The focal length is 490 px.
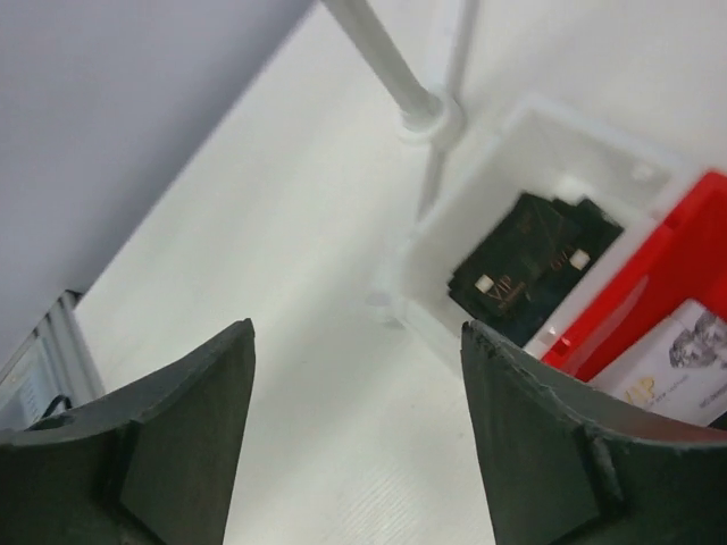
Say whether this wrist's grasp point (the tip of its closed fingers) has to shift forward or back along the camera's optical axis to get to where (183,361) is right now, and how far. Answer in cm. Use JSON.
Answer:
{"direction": "back", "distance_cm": 4.1}

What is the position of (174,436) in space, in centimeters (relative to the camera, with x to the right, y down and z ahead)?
(-3.4, 3.0, 8.8)

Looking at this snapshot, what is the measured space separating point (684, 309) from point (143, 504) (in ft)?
1.057

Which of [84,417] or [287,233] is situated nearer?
[84,417]

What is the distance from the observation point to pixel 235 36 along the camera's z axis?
604mm

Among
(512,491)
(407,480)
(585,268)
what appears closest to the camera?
(512,491)

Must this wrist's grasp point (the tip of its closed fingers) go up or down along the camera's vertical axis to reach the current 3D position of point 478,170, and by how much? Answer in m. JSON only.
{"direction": "up", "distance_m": 0.085}

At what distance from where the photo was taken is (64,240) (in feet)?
2.086

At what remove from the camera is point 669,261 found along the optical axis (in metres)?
0.266

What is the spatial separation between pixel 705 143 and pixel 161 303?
53.6 centimetres

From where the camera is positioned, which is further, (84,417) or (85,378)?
(85,378)

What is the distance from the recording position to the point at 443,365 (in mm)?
375

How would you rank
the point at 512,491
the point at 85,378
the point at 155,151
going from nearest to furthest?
the point at 512,491
the point at 85,378
the point at 155,151

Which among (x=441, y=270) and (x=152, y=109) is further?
(x=152, y=109)

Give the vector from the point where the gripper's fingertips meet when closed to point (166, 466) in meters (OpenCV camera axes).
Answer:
(-0.032, 0.016, -0.065)

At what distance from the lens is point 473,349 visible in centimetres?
14.0

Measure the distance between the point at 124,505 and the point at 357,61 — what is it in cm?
52.7

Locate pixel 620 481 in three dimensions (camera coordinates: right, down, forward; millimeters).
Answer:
(32, 26, 60)

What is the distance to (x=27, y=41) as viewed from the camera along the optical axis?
0.489m

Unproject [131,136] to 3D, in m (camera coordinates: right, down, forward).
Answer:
(-0.288, -0.168, 0.604)

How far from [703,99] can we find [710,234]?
0.134m

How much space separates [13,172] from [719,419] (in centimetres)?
69.0

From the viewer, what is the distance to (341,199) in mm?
478

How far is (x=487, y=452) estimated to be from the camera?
123 millimetres

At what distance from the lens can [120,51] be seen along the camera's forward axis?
54.2 centimetres

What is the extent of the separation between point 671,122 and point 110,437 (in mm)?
403

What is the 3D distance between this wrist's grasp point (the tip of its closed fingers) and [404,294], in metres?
0.212
